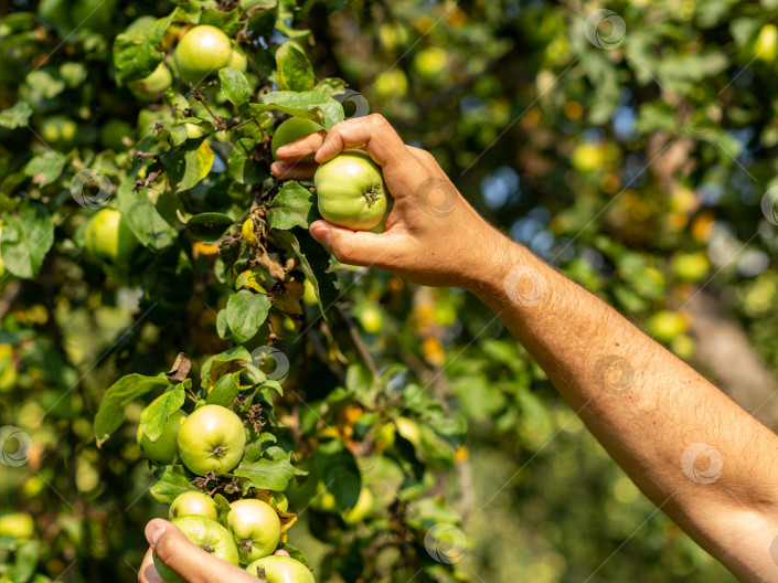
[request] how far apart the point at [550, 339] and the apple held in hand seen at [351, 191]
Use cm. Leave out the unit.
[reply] 26.6
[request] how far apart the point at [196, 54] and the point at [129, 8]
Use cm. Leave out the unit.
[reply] 22.8
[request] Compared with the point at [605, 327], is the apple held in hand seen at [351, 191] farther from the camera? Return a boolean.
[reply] false
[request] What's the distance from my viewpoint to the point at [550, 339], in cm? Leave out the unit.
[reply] 86.0
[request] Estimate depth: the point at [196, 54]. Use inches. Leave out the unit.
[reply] 32.5
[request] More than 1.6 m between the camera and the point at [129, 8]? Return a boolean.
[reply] false
